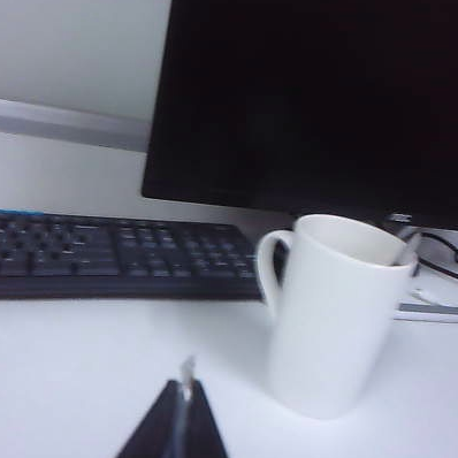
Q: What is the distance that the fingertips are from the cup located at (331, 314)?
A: 24.4 cm.
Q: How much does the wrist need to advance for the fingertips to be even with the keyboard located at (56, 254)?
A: 28.8 cm.
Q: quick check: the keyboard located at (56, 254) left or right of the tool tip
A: Left.
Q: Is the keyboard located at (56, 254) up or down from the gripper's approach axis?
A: Down.
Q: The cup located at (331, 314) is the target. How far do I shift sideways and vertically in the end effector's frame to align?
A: Right: 6.6 cm / down: 14.7 cm.
